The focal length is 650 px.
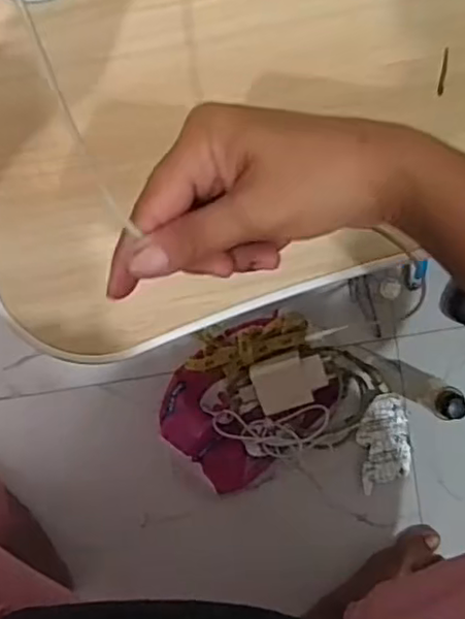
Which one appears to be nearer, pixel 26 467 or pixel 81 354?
pixel 81 354

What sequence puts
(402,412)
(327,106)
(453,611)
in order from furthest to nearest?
(402,412)
(327,106)
(453,611)

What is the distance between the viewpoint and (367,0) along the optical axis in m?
0.393

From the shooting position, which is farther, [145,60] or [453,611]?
[145,60]

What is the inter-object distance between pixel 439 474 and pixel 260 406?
0.660 feet

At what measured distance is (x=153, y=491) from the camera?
654mm

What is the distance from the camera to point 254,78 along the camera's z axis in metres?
0.398

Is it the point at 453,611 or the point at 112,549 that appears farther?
the point at 112,549

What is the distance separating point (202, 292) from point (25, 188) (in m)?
0.120

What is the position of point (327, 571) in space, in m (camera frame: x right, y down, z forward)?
(0.097, 0.269, 0.640)

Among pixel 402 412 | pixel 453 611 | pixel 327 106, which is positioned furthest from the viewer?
pixel 402 412

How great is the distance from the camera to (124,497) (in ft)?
2.150

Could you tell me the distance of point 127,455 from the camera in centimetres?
65.5

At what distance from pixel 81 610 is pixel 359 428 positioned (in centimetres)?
39.4

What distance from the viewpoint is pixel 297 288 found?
407 mm

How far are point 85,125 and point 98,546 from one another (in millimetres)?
434

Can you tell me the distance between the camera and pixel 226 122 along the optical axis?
0.265 metres

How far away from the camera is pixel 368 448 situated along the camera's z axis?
63.2 centimetres

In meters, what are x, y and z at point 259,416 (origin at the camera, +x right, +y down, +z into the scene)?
(0.027, 0.106, 0.633)

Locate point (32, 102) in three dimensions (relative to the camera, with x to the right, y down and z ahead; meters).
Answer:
(-0.116, -0.119, 0.408)

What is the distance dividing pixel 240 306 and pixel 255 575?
0.359m

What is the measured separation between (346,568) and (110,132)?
1.563ft

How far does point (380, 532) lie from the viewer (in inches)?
25.04
